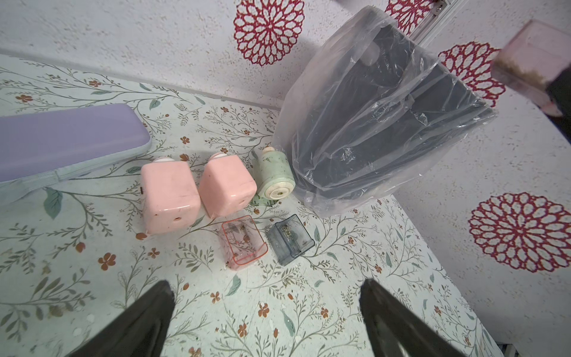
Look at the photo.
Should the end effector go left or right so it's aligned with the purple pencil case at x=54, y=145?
left
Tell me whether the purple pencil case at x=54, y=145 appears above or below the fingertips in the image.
Above
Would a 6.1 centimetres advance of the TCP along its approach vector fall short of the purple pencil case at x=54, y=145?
Yes
